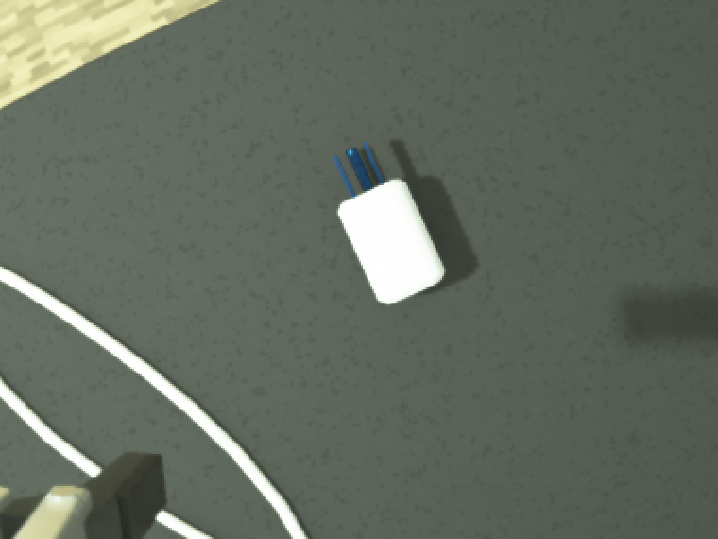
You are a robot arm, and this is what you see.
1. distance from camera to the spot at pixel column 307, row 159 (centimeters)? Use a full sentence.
The z-distance from the camera to the spot at pixel column 307, row 159 is 33 centimeters.
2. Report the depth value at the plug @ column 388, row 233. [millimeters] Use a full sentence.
From the lens, the plug @ column 388, row 233 is about 302 millimeters away.
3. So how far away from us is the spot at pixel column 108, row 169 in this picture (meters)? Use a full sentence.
Relative to the camera, the spot at pixel column 108, row 169 sits at a depth of 0.33 meters.
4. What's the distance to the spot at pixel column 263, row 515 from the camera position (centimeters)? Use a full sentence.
Seen from the camera, the spot at pixel column 263, row 515 lies at a depth of 35 centimeters.
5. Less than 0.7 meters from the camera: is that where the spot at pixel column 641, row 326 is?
Yes.
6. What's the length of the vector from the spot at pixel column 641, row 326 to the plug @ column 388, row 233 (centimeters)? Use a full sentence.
The distance of the spot at pixel column 641, row 326 from the plug @ column 388, row 233 is about 13 centimeters.
